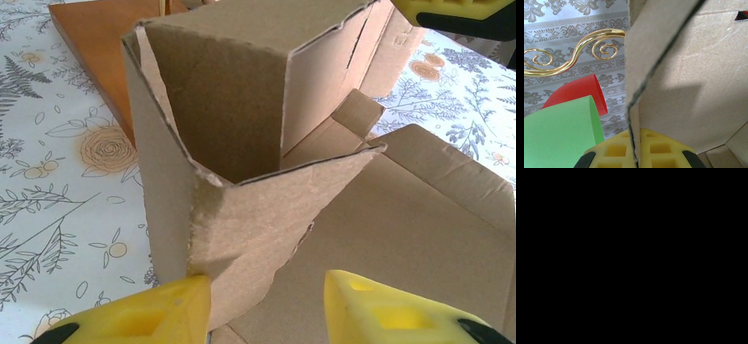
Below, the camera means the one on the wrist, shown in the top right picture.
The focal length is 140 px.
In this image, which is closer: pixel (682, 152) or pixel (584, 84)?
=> pixel (682, 152)
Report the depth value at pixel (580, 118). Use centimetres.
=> 11.9
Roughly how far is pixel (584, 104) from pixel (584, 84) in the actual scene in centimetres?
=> 11.8
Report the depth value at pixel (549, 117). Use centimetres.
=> 12.0
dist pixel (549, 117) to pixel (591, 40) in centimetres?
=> 9.8
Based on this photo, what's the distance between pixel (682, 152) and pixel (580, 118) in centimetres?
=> 9.1
